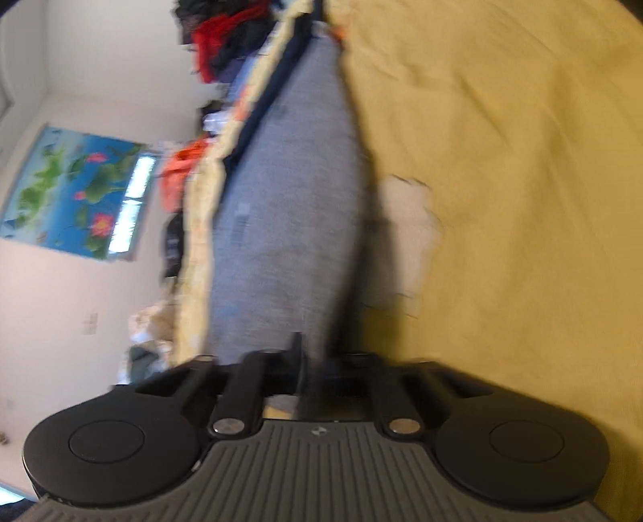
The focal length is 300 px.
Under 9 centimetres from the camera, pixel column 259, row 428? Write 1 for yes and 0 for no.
1
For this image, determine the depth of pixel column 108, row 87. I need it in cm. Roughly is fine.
Close to 207 centimetres.
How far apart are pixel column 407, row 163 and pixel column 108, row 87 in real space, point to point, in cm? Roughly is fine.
Roughly 345 centimetres in a straight line.
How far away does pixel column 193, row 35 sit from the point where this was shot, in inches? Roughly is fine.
It's about 55 inches away.
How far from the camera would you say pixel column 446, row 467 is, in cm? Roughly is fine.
I'd estimate 4 centimetres.
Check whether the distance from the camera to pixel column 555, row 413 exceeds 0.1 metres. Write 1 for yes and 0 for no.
0
